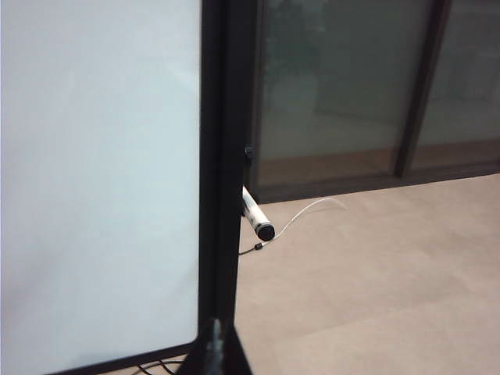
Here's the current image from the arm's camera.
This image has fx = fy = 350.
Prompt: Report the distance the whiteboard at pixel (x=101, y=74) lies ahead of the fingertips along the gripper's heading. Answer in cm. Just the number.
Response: 19.3

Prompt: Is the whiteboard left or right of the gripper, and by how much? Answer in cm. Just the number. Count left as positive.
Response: 10.3

